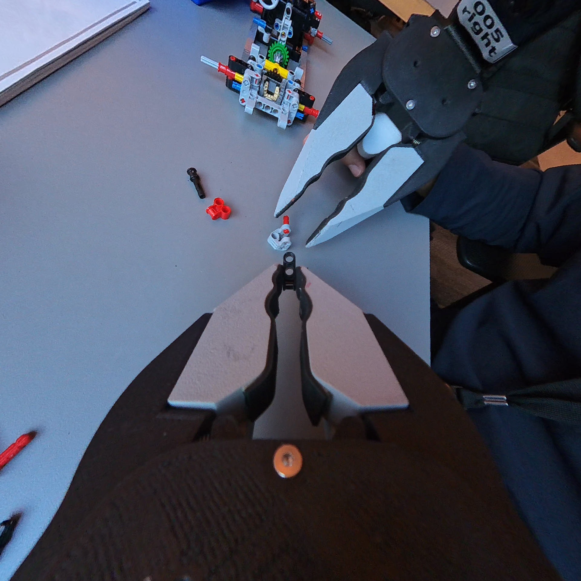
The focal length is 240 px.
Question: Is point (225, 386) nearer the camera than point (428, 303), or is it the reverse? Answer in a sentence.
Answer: That would be point (225, 386).

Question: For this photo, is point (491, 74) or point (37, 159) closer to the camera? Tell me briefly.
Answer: Looks like point (37, 159).

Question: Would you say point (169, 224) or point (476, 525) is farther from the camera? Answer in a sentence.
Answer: Point (169, 224), it's more distant.

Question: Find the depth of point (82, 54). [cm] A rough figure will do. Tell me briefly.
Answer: Roughly 20 cm.

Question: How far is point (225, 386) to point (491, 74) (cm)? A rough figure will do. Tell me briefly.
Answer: Just about 117 cm.

